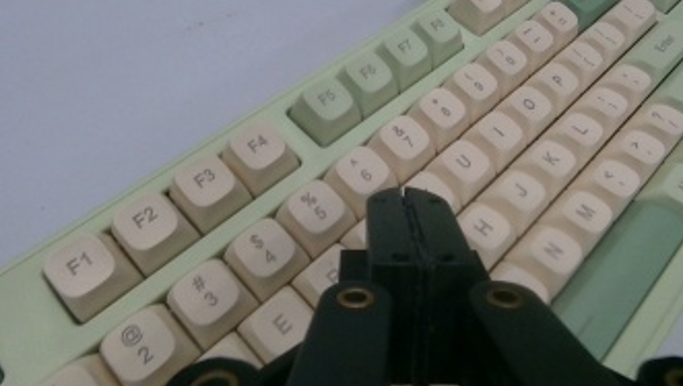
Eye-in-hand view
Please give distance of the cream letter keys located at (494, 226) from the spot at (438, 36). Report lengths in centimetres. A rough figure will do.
8
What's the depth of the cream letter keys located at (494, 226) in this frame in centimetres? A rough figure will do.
14
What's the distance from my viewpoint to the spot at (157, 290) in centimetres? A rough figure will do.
13
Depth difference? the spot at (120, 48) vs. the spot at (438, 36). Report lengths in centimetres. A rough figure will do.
4
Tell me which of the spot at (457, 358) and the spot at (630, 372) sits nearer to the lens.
spot at (457, 358)
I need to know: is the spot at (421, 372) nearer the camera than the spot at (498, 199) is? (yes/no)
Yes.
